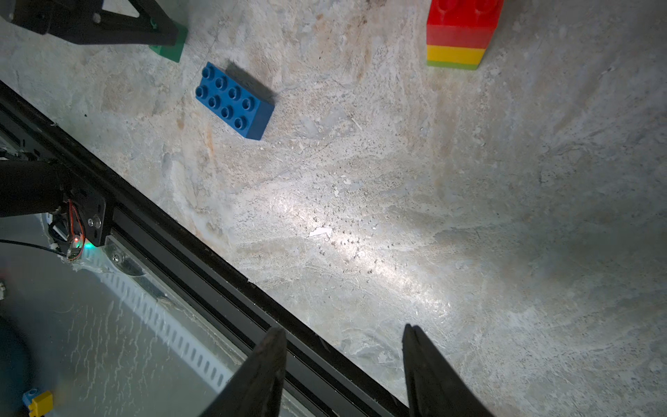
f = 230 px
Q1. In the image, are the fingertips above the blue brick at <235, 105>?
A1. No.

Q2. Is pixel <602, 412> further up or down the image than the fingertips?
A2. In the image, pixel <602, 412> appears further down.

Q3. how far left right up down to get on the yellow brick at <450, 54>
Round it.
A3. You'd go 6 centimeters right and 10 centimeters up.

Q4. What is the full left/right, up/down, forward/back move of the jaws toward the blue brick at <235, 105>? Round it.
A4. 9 centimeters left, 7 centimeters up and 14 centimeters forward, relative to the hand.

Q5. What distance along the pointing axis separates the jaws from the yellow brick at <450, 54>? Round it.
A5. That'd be 10 centimeters.

